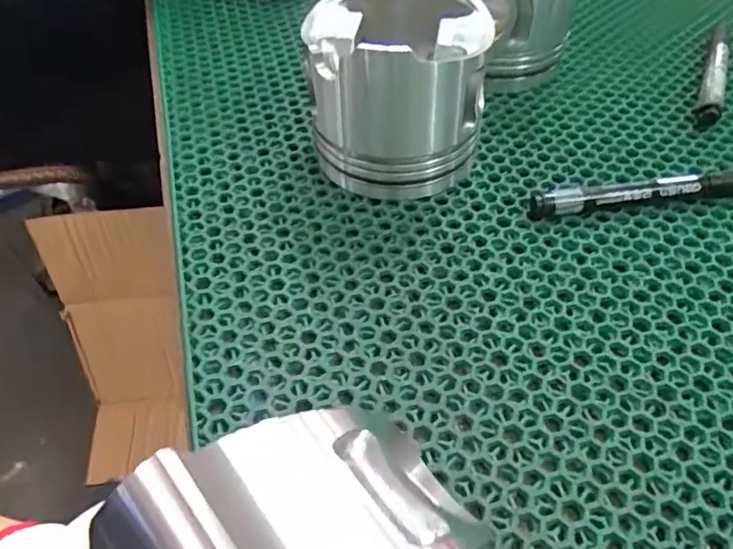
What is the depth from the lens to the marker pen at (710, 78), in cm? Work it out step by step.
Edge pixels: (725, 27), (700, 130)
True span across the line of sight ≈ 8.3 cm
Span in the image = √((725 - 700)² + (130 - 27)²) = 106 px
Focal length ≈ 560 px
Depth = focal length × true span / span in the image = 560 × 8.3 / 106 = 43.8 cm
